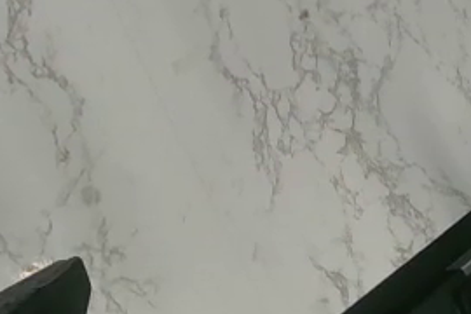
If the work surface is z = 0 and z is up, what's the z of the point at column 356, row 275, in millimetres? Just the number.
0
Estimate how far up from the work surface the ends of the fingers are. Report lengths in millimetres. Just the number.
301
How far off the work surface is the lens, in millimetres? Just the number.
425
